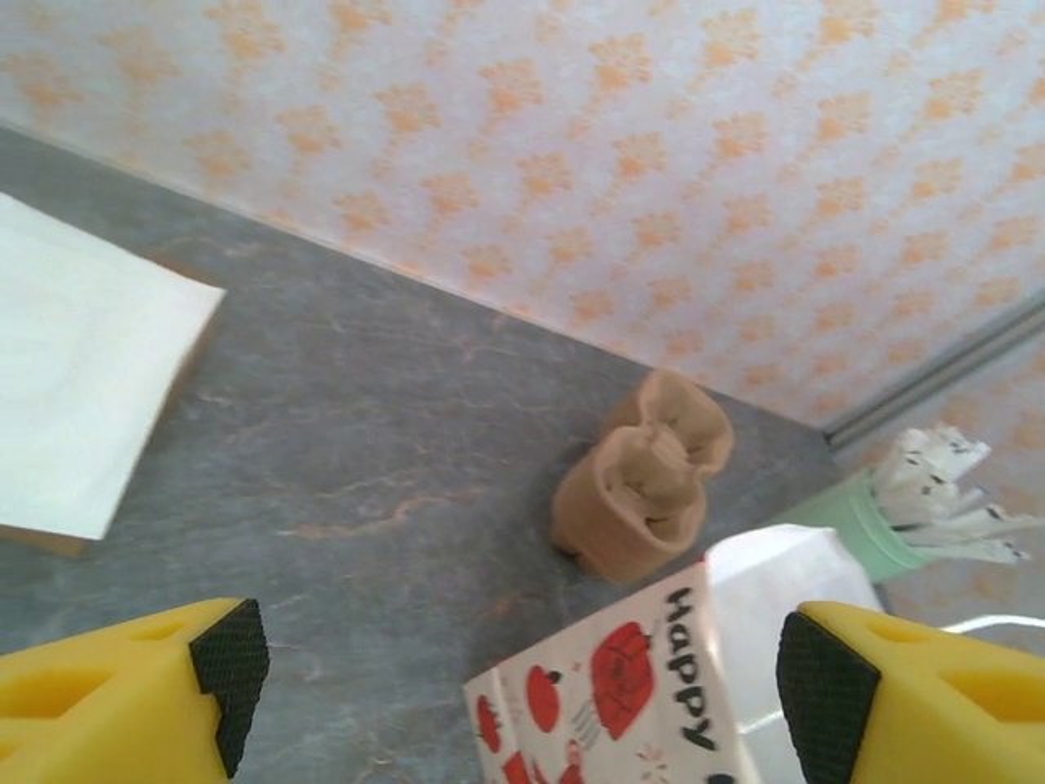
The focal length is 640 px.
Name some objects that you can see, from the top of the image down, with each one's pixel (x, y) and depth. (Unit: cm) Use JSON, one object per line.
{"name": "white paper sheet", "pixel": [95, 335], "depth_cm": 41.9}
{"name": "brown cardboard cup holder", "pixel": [665, 397], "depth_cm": 64.6}
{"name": "brown cardboard cup holder", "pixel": [635, 502], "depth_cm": 57.3}
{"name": "green cup", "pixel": [848, 507], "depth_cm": 62.7}
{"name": "brown cardboard", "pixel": [66, 546], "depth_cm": 39.6}
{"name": "white paper bag", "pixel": [673, 681], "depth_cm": 28.8}

